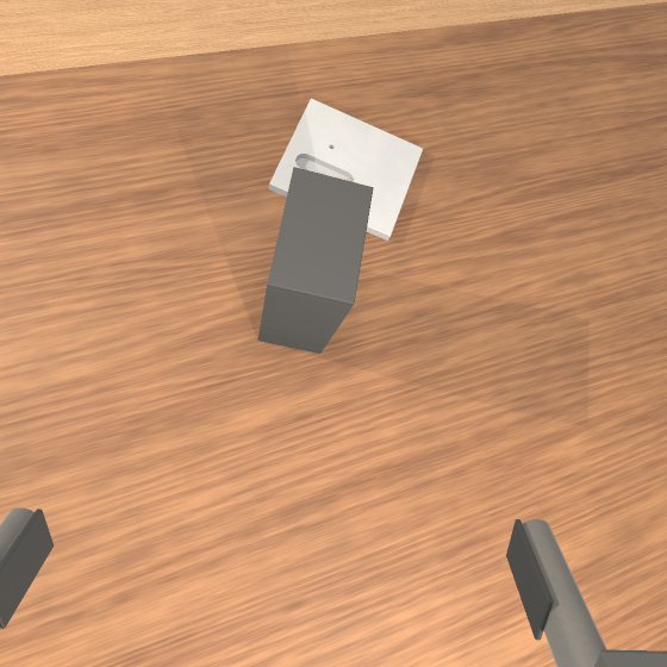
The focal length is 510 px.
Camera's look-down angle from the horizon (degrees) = 71
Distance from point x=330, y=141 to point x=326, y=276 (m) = 0.226
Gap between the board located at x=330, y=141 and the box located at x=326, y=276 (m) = 0.045
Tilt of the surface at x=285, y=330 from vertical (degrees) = 0
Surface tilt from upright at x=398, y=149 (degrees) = 90
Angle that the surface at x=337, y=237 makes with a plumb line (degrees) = 90
